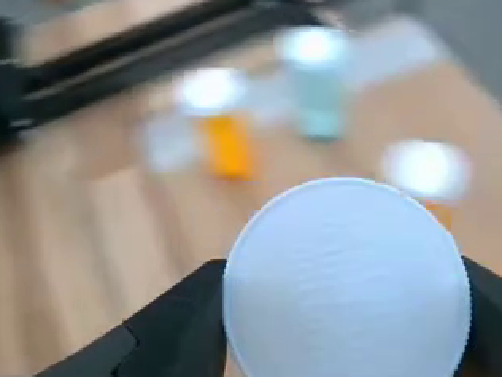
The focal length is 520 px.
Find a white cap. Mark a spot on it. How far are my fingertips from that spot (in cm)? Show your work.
Where the fingertips would meet: pixel (331, 281), depth ≈ 10.9 cm
White cap: pixel (345, 301), depth ≈ 9.2 cm
Forward = object depth - fingertip depth = 9.2 - 10.9 = -1.7 cm
Right of the fingertips ≈ 0.1 cm
Down from the fingertips ≈ 0.1 cm
Distance = √(forward² + right² + down²) = √((-1.7)² + 0.1² + 0.1²) = 1.7 cm
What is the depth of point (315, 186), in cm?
9.9
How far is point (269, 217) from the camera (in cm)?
9.9
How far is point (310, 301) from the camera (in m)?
0.093
